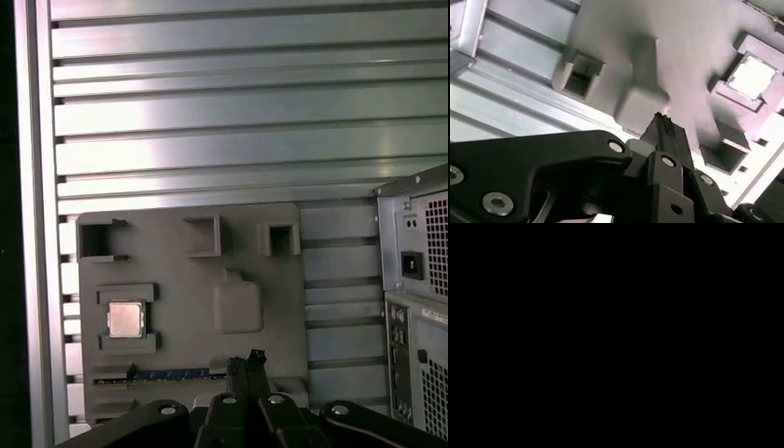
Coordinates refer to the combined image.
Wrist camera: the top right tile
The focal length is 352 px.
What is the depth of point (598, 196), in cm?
11.6
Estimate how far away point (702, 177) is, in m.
0.131
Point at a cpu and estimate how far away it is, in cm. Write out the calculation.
Position in the image: (751, 75)
Endpoints: (741, 92), (761, 61)
Span in pixels = √((761 - 741)² + (92 - 61)²) = 37 px
Real span ≈ 3.4 cm
Distance from the camera = focal length × real span / span in pixels = 352 × 3.4 / 37 = 32.3 cm
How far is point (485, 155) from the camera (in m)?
0.088
